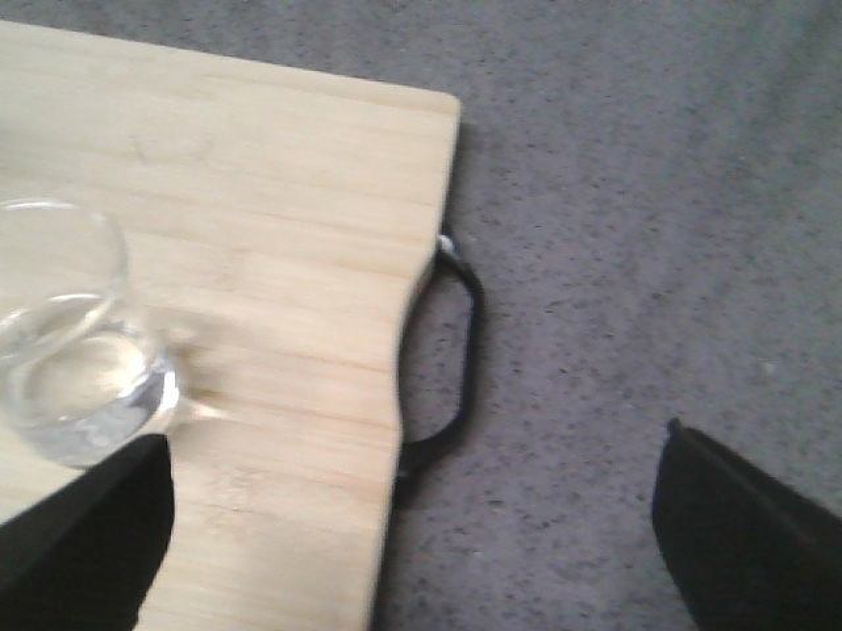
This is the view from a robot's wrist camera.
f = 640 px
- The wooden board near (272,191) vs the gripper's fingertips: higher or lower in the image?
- higher
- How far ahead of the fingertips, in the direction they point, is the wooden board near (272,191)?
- 0.156 m
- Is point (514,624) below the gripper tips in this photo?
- yes
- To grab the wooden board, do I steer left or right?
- left
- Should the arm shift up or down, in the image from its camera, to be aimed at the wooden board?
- up
